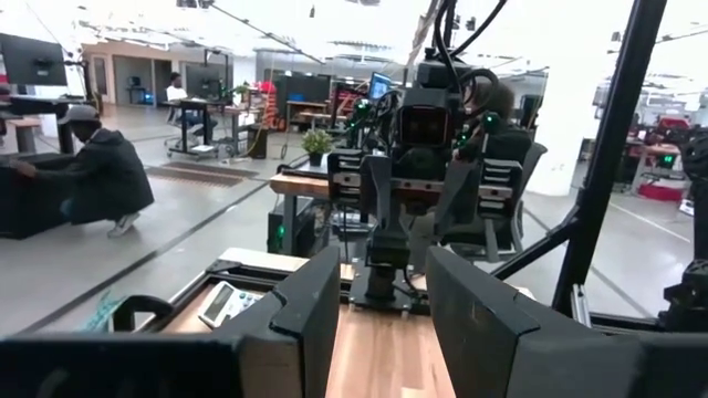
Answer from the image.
How far back from the lens is pixel (72, 284), in m? Roughly is fine. Leave out the unit.

2.3

How far back from the lens is pixel (117, 286), in m? Roughly is fine. Leave out the unit.

2.3

How far back from the lens is pixel (500, 219), in m? Roughly is fine. Leave out the unit.

0.4

